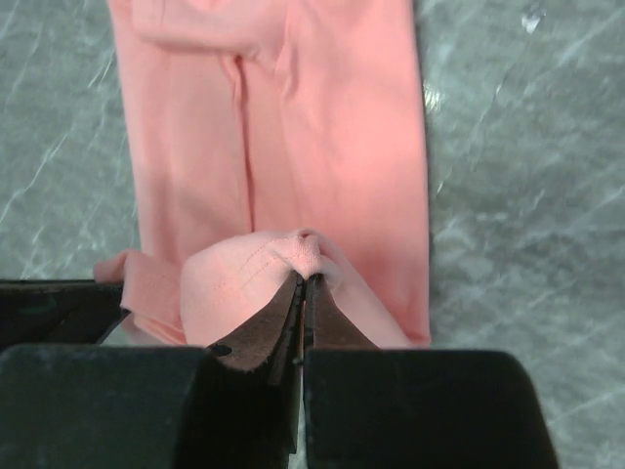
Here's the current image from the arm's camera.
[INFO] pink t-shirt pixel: column 322, row 127
